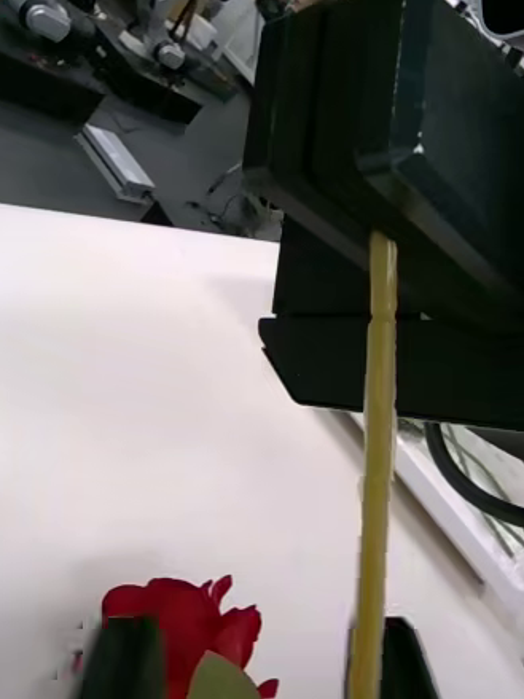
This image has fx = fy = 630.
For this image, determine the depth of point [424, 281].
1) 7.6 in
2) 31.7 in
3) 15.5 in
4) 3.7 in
4)
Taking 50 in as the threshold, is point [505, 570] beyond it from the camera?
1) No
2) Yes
1)
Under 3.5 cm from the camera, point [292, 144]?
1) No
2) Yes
1)
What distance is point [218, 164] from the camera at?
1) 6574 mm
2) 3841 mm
2)
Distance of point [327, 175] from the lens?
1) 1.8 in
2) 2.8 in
2)
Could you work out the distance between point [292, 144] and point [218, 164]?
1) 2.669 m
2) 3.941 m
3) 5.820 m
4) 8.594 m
2)
